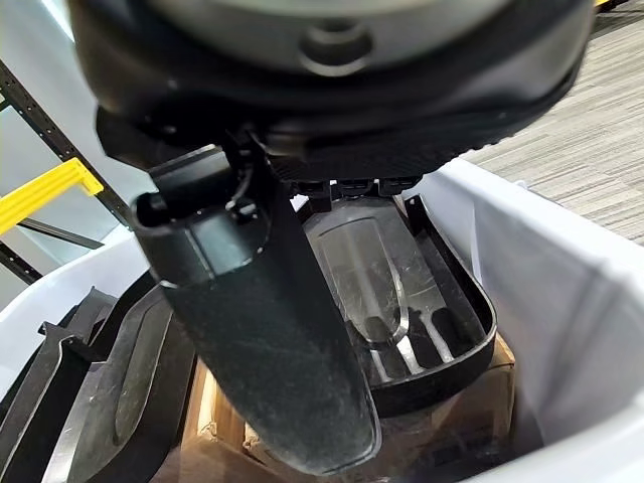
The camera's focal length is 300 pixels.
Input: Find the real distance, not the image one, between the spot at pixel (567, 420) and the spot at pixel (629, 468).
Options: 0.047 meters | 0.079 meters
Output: 0.079 meters
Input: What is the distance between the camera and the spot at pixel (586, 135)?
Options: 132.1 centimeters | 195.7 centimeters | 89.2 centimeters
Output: 89.2 centimeters
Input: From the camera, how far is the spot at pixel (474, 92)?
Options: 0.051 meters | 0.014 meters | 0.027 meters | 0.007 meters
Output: 0.051 meters
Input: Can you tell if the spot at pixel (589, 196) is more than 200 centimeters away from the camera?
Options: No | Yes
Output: No
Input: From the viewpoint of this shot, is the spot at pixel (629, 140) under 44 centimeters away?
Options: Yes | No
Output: No
